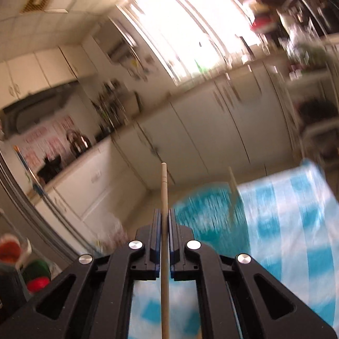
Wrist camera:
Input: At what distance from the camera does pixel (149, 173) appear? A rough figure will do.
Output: 1.6 meters.
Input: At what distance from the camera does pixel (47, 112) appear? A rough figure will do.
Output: 1.4 meters.
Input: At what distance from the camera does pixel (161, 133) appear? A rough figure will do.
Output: 1.3 meters.
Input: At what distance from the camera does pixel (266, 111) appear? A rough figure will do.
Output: 0.9 meters.
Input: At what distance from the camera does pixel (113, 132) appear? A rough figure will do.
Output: 1.7 meters.
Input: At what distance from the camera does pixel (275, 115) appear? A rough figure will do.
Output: 0.9 meters.
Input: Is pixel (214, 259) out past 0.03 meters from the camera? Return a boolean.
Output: true
